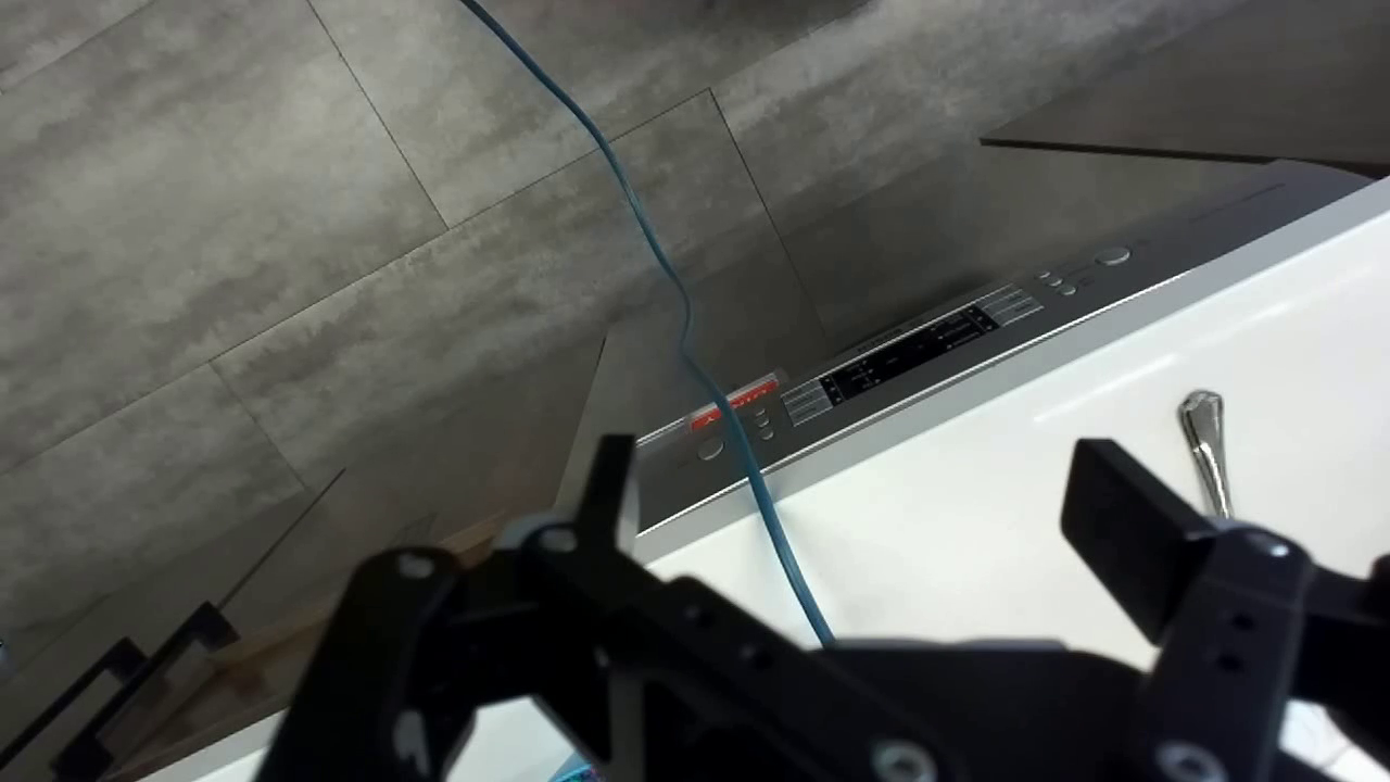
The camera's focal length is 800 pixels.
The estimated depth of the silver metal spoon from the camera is 45 cm.
